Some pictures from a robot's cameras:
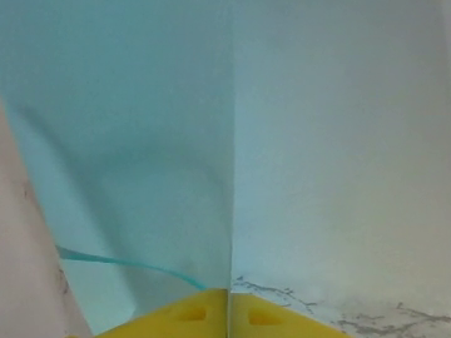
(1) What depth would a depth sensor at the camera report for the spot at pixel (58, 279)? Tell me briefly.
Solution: Around 7.6 in.
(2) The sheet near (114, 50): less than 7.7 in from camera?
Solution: Yes
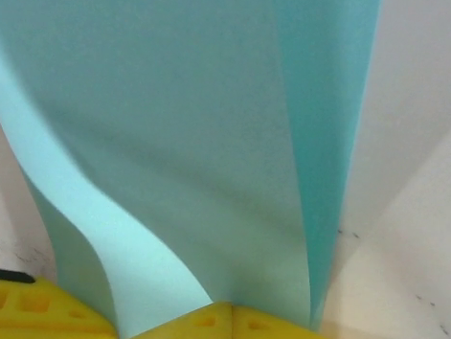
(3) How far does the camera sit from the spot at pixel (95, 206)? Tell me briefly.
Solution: About 4.7 in from the camera.
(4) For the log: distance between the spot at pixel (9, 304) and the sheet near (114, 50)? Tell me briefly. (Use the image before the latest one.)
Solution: 6.7 in or so.
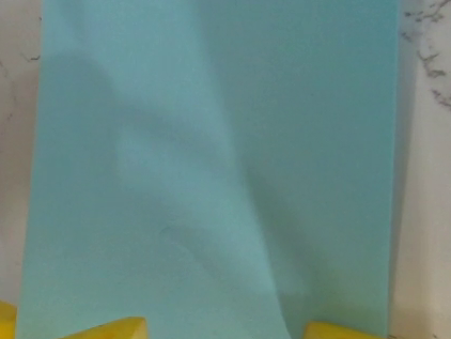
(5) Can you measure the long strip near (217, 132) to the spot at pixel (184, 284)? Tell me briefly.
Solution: Straight line: 1.6 in.
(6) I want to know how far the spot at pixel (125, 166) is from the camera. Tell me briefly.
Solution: I'd say 4.5 in.
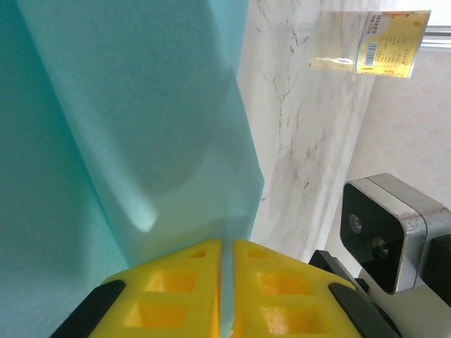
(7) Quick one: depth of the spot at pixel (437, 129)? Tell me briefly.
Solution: The spot at pixel (437, 129) sits about 23.9 in away.
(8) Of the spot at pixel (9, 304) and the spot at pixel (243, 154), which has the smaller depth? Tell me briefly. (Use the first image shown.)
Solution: Pretty sure it's the spot at pixel (243, 154).
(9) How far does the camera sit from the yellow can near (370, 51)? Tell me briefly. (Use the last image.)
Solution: Looks like 12.8 in.
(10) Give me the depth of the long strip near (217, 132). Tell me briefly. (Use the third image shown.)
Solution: Approximately 3.8 in.
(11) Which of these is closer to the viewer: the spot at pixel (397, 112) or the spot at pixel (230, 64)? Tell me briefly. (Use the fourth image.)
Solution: The spot at pixel (230, 64) sits closer.
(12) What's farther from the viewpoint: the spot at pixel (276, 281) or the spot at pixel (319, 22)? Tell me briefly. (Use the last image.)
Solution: That would be the spot at pixel (319, 22).
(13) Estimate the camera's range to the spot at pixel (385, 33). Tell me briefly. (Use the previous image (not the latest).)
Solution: Around 3.0 in.
